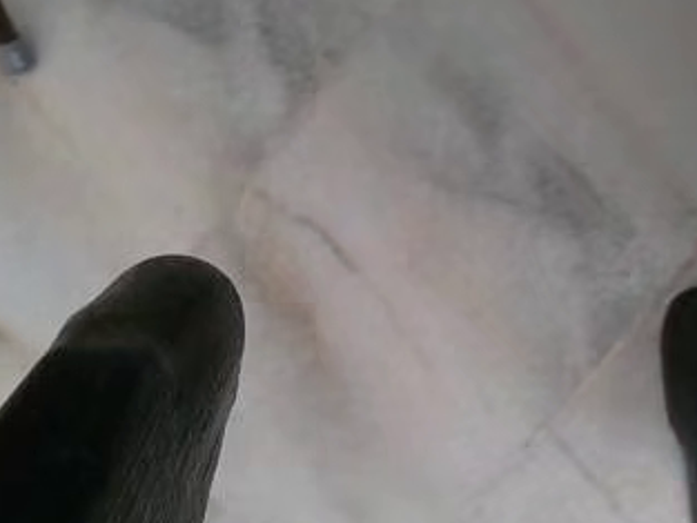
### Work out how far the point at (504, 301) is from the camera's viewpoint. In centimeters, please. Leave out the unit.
61.3

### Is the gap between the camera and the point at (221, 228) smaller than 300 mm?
No.

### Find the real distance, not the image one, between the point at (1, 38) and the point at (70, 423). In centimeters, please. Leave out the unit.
64.2

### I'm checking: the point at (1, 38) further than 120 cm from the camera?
No.

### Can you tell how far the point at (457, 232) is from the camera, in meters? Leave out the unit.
0.620

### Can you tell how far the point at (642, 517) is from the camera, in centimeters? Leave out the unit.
59.1

